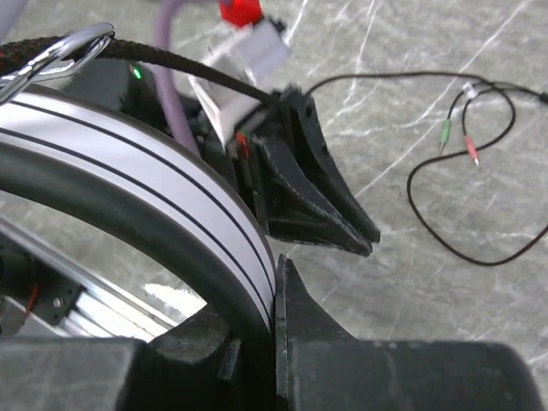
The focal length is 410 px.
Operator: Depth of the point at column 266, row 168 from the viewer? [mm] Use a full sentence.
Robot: The point at column 266, row 168 is at a depth of 275 mm.
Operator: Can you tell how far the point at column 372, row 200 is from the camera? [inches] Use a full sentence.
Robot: The distance from the camera to the point at column 372, row 200 is 21.5 in.
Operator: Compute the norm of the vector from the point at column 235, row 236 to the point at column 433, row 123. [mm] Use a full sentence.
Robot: The actual distance between the point at column 235, row 236 and the point at column 433, row 123 is close to 525 mm.
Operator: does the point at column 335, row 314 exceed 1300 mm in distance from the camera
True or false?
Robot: false
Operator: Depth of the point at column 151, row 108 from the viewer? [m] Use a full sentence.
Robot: From the viewpoint of this photo, the point at column 151, row 108 is 0.281 m away.
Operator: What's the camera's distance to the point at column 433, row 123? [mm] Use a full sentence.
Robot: The point at column 433, row 123 sits 552 mm from the camera.
